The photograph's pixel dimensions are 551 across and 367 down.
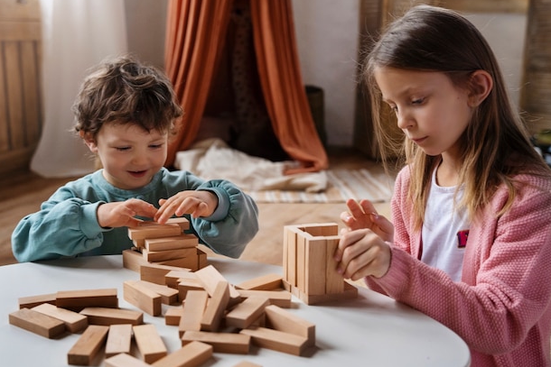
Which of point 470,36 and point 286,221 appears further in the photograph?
point 286,221

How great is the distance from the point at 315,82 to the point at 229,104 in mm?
707

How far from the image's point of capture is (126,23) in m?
4.29

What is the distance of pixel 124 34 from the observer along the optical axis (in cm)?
377

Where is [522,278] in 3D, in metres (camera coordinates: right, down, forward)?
(0.37, 0.14, 0.98)

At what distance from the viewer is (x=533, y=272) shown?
98 cm

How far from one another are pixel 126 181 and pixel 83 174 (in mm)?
2440

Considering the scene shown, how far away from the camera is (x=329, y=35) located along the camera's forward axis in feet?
15.1

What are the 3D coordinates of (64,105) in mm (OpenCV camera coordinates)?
(-1169, -436, 3637)

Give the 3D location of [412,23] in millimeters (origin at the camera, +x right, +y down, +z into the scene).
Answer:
(228, -266, 1094)

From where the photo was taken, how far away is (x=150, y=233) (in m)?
1.05

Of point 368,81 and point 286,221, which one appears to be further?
point 286,221

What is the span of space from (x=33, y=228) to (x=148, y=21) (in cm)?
354

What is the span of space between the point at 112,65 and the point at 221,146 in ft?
8.03

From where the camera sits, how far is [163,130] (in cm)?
133

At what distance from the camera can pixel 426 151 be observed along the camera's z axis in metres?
1.11

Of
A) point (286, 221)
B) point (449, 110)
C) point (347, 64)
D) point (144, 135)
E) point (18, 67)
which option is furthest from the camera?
point (347, 64)

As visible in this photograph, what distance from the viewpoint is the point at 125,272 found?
1.06 meters

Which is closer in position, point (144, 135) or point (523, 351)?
point (523, 351)

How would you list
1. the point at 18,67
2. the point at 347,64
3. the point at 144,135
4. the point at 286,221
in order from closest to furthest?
the point at 144,135, the point at 286,221, the point at 18,67, the point at 347,64

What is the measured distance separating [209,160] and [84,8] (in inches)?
41.8

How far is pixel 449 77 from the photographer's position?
1069 mm

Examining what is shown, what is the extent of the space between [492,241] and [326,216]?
1920 mm
